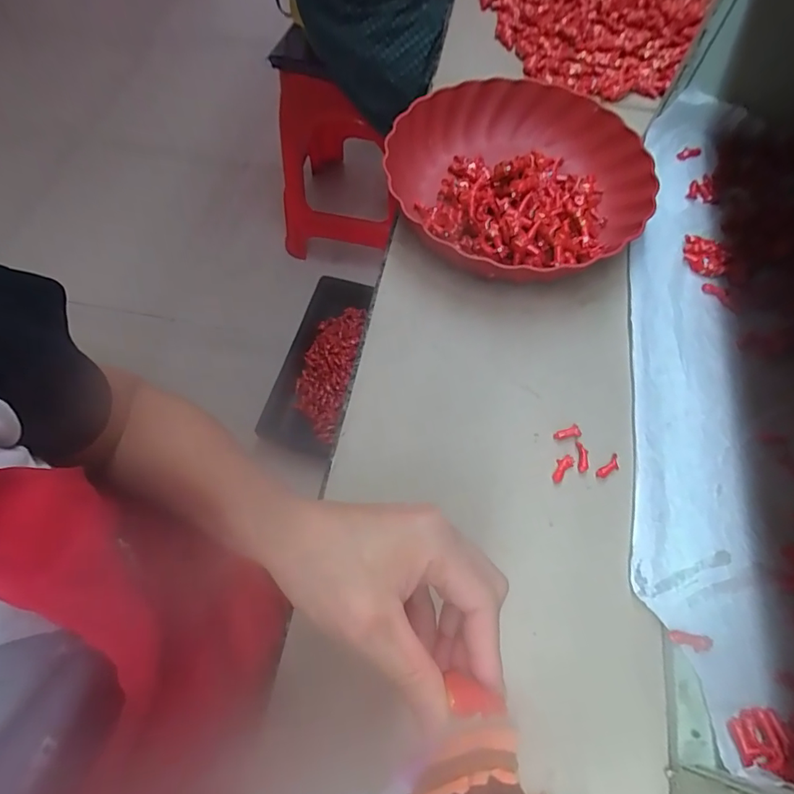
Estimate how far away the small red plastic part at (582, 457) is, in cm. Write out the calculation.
Endpoints: (580, 442), (583, 473)
True size: about 2.4 cm
Size in pixels = sqrt((583 - 580)^2 + (473 - 442)^2) = 31 px
Focal length: about 480 px
Distance = focal length * true size / size in pixels = 480 * 2.4 / 31 = 37.2 cm
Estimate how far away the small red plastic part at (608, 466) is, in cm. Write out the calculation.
Endpoints: (617, 456), (596, 478)
True size: about 2.3 cm
Size in pixels = sqrt((617 - 596)^2 + (478 - 456)^2) = 30 px
Distance = focal length * true size / size in pixels = 480 * 2.3 / 30 = 36.8 cm
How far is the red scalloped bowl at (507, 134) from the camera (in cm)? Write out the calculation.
Endpoints: (387, 180), (657, 180)
True size: about 25.4 cm
Size in pixels = 657 - 387 = 270 px
Distance = focal length * true size / size in pixels = 480 * 25.4 / 270 = 45.2 cm
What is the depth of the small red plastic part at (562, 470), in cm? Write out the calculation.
Endpoints: (572, 456), (553, 482)
True size: about 2.5 cm
Size in pixels = sqrt((572 - 553)^2 + (482 - 456)^2) = 32 px
Distance = focal length * true size / size in pixels = 480 * 2.5 / 32 = 37.5 cm
